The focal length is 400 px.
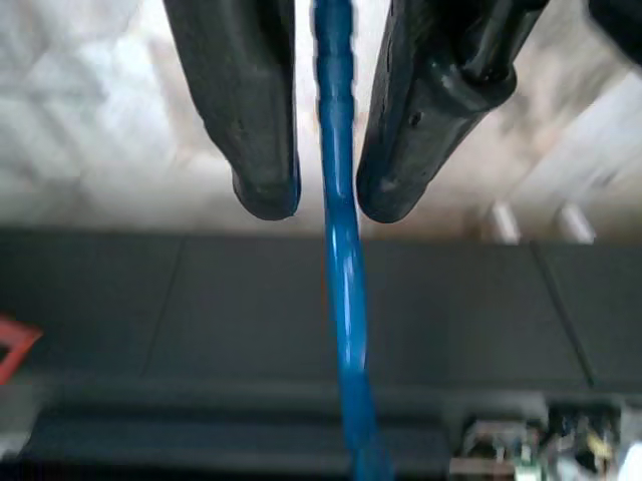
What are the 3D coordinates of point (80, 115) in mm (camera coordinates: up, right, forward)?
(292, -543, 900)

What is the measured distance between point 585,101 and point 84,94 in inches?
42.93

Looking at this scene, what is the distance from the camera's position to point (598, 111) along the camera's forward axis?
0.891 meters

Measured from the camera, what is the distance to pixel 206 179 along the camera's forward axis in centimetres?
103.1

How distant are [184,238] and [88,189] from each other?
16.53 inches

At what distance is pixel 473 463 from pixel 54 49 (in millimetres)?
1183

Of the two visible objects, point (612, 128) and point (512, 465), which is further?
point (612, 128)

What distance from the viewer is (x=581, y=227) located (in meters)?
1.014

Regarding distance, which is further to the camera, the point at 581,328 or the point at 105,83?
the point at 105,83

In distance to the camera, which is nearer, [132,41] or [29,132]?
[132,41]

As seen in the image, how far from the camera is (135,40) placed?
30.76 inches

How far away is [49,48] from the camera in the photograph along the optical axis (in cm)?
80.1

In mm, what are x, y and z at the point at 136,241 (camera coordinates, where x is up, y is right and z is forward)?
(8, -387, 840)

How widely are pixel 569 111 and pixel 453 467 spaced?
0.798 meters

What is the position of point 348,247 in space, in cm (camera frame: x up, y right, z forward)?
(0.0, 0.6, 9.6)

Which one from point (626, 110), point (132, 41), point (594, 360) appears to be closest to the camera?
point (594, 360)

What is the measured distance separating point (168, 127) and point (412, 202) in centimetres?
92.6

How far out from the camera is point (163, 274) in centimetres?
79.3

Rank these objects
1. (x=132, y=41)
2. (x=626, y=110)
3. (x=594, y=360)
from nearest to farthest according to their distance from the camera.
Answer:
1. (x=594, y=360)
2. (x=132, y=41)
3. (x=626, y=110)

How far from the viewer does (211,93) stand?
0.061 meters

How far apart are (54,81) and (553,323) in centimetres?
111.1

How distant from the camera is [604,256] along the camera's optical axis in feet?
2.759

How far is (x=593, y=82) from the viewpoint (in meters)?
0.841
